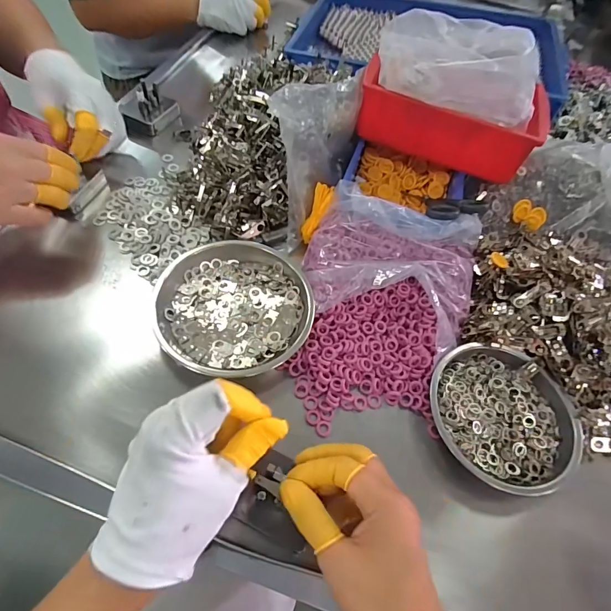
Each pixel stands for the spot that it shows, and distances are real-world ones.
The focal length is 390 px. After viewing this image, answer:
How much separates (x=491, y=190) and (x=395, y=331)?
0.222m

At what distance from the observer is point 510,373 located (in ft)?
1.216

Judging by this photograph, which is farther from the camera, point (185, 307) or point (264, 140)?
point (264, 140)

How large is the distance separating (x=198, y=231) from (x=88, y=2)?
0.534 metres

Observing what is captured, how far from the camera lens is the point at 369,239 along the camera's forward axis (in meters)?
0.407

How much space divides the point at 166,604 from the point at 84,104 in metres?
0.518

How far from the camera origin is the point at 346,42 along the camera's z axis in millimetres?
676

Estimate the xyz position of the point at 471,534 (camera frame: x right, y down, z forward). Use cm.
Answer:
(35.1, 48.2, 81.9)

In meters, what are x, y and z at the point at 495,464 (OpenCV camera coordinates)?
(0.163, 0.136, 0.333)

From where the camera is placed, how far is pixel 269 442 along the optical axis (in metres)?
0.255

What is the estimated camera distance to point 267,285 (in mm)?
399

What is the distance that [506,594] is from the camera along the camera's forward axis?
73.9 centimetres

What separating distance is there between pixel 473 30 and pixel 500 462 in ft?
1.444

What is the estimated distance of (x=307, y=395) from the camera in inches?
13.86

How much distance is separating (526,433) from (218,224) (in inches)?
14.51

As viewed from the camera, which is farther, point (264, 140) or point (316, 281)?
point (264, 140)

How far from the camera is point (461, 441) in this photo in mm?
335

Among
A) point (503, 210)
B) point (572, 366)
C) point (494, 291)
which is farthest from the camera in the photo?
point (503, 210)

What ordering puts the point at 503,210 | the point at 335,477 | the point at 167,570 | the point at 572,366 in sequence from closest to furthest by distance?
1. the point at 167,570
2. the point at 335,477
3. the point at 572,366
4. the point at 503,210

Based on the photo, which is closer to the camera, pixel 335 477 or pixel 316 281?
pixel 335 477

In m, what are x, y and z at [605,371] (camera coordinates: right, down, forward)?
(0.277, 0.061, 0.359)

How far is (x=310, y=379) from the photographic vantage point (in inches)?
14.04

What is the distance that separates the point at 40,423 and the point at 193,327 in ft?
0.836
